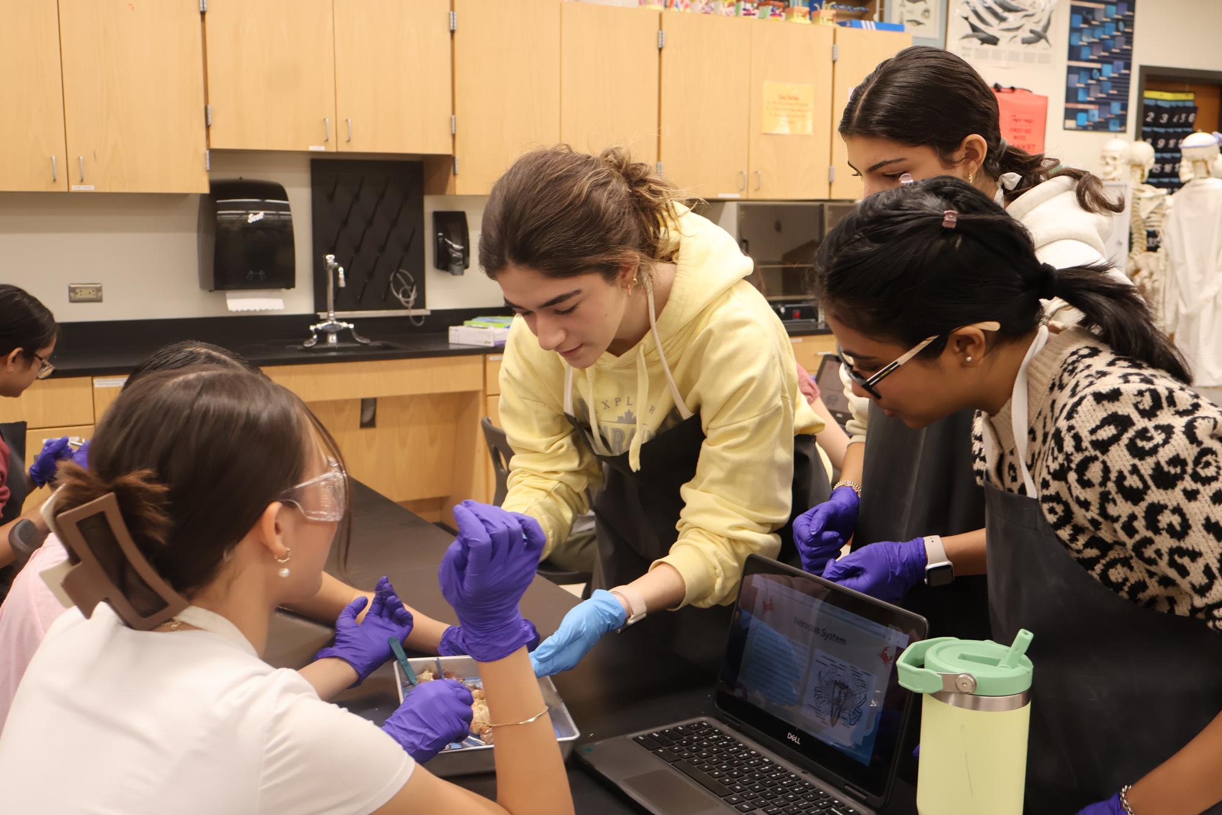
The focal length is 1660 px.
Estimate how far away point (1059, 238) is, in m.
1.913
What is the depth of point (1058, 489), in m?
1.614
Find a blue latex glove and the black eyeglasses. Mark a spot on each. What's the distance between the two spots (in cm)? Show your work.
Blue latex glove: pixel (490, 577), depth ≈ 165.0 cm
Black eyeglasses: pixel (901, 360), depth ≈ 168.7 cm
Gap in the image plane ≈ 46.7 cm
Depth gap = 168.7 − 165.0 = 3.7 cm
Total distance = √(gap in the image plane² + depth gap²) = √(46.7² + 3.7²) = 46.8 cm
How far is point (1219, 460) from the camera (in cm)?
154.2
